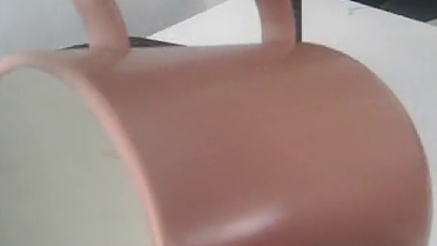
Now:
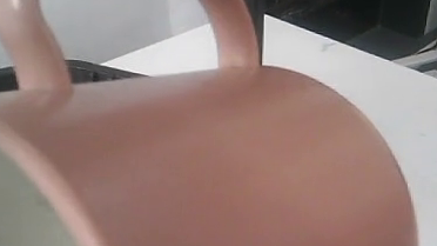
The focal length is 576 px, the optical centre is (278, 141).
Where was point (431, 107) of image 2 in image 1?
out of view
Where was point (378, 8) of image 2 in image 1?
out of view
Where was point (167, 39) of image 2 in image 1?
[201, 13]
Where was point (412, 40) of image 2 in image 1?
out of view
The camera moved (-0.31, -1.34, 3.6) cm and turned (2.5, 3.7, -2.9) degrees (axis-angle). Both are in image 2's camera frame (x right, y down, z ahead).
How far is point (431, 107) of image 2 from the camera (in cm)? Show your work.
In image 1: out of view, so can't triangulate
Depth ~ 63.6 cm
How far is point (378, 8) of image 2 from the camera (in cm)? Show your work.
In image 1: out of view, so can't triangulate
Depth ~ 241.5 cm
